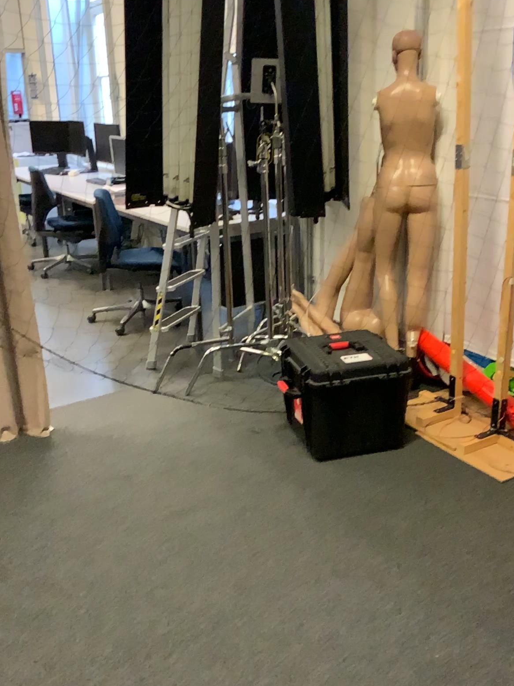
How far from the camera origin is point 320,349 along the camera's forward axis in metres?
3.11

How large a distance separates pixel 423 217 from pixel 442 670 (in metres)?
2.18

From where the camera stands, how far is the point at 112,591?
2252 mm

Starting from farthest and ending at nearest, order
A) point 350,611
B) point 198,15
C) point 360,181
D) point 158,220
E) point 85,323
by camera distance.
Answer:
point 85,323
point 360,181
point 158,220
point 198,15
point 350,611

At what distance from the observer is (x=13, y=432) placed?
329 cm

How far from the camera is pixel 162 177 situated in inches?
142

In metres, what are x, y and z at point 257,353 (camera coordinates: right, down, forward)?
(0.01, 0.06, 4.19)

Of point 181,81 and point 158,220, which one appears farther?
point 158,220

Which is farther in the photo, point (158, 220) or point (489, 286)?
point (158, 220)

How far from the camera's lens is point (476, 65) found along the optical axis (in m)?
3.24

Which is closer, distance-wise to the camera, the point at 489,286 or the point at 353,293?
the point at 489,286

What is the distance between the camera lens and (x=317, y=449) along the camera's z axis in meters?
2.98

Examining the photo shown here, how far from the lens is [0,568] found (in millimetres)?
2382

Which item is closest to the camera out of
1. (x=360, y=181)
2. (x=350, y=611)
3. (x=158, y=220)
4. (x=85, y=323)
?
(x=350, y=611)

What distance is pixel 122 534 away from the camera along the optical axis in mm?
2542

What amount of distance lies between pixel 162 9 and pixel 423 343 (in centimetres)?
205

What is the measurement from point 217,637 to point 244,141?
110 inches

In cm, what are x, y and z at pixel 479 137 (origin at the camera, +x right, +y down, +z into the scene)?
(102, -94, 321)

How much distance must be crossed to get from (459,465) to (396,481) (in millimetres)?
300

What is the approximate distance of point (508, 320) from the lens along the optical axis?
3.02 meters

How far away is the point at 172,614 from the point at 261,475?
0.87 metres

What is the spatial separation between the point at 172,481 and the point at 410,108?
2.07m

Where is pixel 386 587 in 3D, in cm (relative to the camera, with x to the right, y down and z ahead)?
(41, 77, 223)
